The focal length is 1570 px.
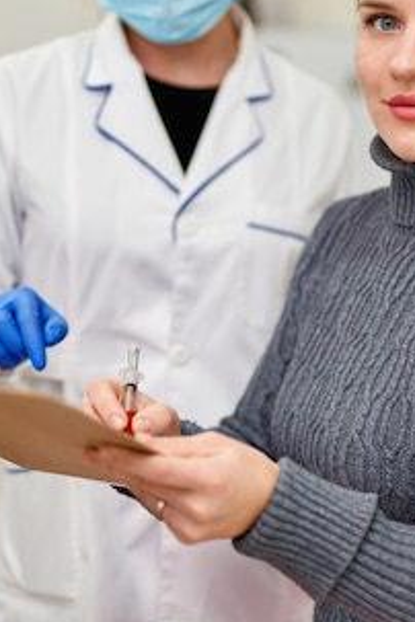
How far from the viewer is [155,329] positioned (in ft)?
6.05

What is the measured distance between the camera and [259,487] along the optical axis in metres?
1.18

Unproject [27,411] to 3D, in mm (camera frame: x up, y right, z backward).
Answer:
(-69, -122, -1070)

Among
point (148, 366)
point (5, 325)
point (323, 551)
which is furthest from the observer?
point (148, 366)

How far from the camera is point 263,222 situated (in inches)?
74.7

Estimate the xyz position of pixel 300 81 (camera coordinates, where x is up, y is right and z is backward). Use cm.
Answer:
(29, 12, -201)

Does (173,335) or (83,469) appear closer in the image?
(83,469)

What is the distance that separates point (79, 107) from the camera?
1896mm

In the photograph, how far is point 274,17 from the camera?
3926 millimetres

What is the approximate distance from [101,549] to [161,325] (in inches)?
10.6

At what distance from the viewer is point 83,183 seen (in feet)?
6.11

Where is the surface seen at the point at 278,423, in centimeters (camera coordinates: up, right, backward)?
(-11, 7, -147)

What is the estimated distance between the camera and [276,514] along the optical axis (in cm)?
118

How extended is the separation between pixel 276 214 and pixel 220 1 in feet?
0.87

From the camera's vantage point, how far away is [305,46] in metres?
3.51

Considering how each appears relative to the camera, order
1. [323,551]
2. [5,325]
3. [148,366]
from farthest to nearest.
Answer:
[148,366], [5,325], [323,551]

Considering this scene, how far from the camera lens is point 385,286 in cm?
142

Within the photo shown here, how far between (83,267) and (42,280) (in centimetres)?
6

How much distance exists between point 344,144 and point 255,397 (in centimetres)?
52

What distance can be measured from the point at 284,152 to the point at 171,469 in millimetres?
871

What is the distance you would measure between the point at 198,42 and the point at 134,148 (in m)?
0.19

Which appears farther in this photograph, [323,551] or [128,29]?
[128,29]
